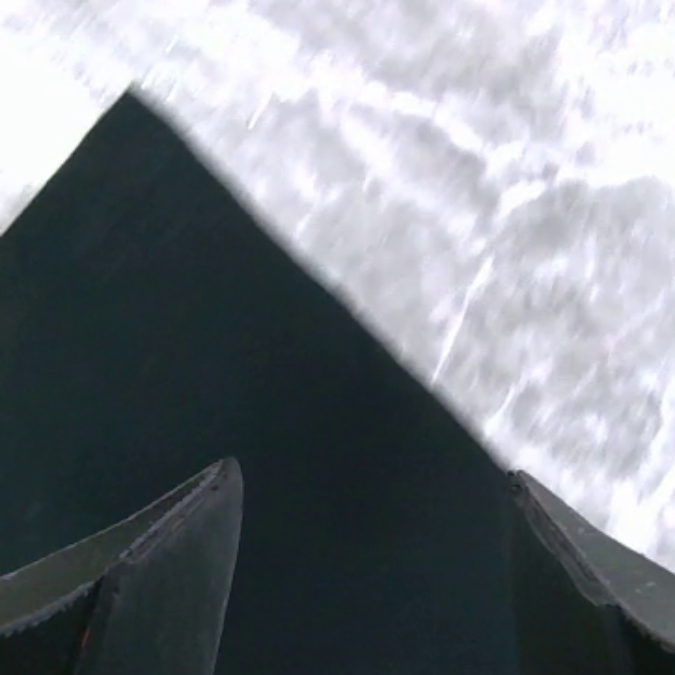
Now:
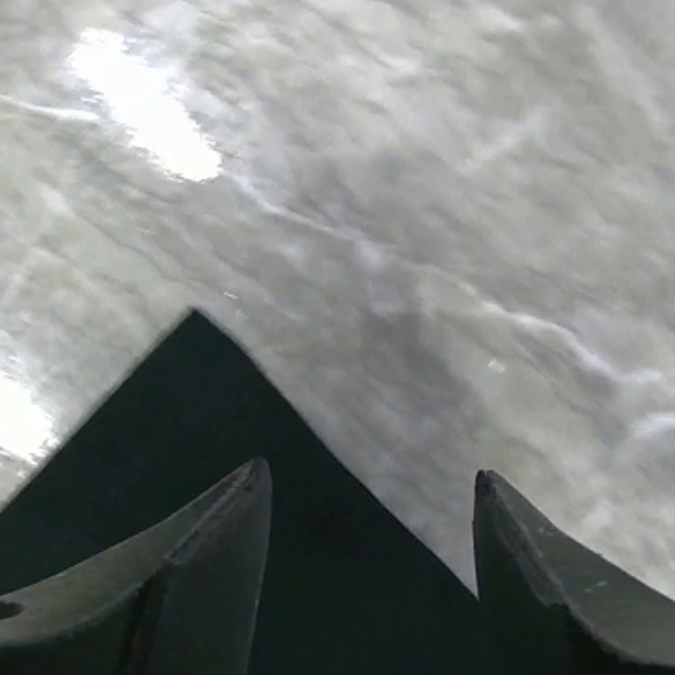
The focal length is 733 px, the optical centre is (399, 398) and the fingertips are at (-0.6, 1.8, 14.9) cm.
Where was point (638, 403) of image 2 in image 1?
[504, 176]
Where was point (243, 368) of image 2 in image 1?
[176, 149]
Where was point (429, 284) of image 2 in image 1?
[322, 73]
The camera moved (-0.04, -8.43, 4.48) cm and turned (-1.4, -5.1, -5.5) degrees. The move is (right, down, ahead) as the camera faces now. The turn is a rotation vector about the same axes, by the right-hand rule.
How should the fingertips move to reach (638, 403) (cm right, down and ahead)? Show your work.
Same point in image 1: (504, 176)
Lens distortion: small
With the camera's turn undone = (504, 176) rotated by (1.4, 5.1, 5.5) degrees = (595, 167)
Parallax in y = 167 − 403 = -236 px
Pixels from centre = 167 − 398 = -231 px
Depth = (focal length × move down − pixels from centre × move ahead) ÷ parallax = (733 × (-8.43) − (-231) × 4.48) ÷ (-236) = (-6179.19 − (-1034.88)) ÷ (-236) = -5144.31 ÷ (-236) = 21.8 cm
Right of the camera = (x − centre x) × depth ÷ focal length = (638 − 399) × 21.8 ÷ 733 = 7.1 cm
Down from the camera = (y − centre y) × depth ÷ focal length = (403 − 398) × 21.8 ÷ 733 = 0.1 cm
From the fingertips = (right, down, depth) − fingertips = (7.1, 0.1, 21.8) − (-0.6, 1.8, 14.9) = (7.7, -1.7, 6.9) cm
If I closed now, would that point be between the fingertips? no
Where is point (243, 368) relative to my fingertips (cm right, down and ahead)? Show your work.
Same point in image 1: (176, 149)
Lens distortion: small
With the camera's turn undone = (176, 149) rotated by (1.4, 5.1, 5.5) degrees = (269, 117)
Parallax in y = 117 − 368 = -251 px
Pixels from centre = 117 − 398 = -281 px
Depth = (focal length × move down − pixels from centre × move ahead) ÷ parallax = (733 × (-8.43) − (-281) × 4.48) ÷ (-251) = (-6179.19 − (-1258.88)) ÷ (-251) = -4920.31 ÷ (-251) = 19.6 cm
Right of the camera = (x − centre x) × depth ÷ focal length = (243 − 399) × 19.6 ÷ 733 = -4.2 cm
Down from the camera = (y − centre y) × depth ÷ focal length = (368 − 398) × 19.6 ÷ 733 = -0.8 cm
From the fingertips = (right, down, depth) − fingertips = (-4.2, -0.8, 19.6) − (-0.6, 1.8, 14.9) = (-3.6, -2.6, 4.7) cm
If I closed now, would that point be between the fingertips? no
